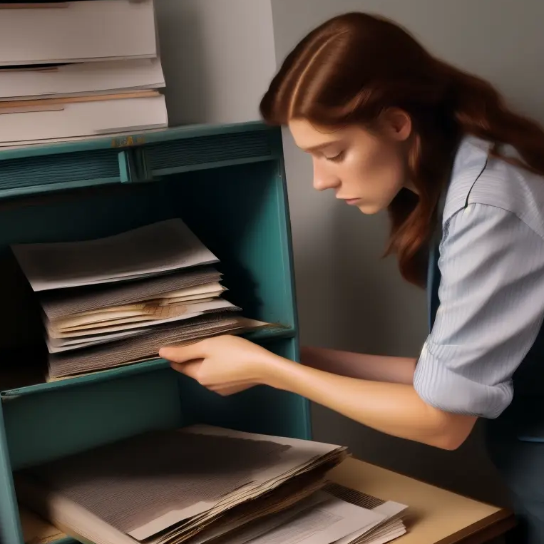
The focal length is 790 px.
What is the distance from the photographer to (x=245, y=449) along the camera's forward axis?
4.04ft

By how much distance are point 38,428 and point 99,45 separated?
639 mm

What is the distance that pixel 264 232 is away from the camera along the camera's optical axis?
128 cm

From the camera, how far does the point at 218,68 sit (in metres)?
1.48

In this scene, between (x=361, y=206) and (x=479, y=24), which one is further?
(x=479, y=24)

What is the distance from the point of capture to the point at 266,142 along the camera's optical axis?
1.18 meters

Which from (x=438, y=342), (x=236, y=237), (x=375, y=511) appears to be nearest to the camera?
(x=438, y=342)

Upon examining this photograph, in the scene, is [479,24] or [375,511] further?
[479,24]

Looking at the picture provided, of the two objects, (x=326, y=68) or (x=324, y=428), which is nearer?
(x=326, y=68)

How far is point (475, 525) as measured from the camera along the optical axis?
3.74ft

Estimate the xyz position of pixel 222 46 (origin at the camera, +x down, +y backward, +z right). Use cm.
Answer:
(-42, -147, -9)

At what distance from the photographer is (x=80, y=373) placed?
1.09 m

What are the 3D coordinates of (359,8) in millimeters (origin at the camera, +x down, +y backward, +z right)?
(-480, -1434, 160)

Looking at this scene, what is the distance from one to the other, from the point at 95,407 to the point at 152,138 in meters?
0.55

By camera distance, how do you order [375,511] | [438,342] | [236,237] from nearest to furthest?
[438,342] < [375,511] < [236,237]

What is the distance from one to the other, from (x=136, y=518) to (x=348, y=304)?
661mm

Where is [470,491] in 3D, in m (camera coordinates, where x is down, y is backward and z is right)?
(0.43, -1.54, 0.39)

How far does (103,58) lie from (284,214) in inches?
14.5

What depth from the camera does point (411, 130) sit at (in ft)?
3.46

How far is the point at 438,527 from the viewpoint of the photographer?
1.14 metres

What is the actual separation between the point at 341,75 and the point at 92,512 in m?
0.68

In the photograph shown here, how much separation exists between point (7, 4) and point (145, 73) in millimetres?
225

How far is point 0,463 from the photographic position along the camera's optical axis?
42.4 inches
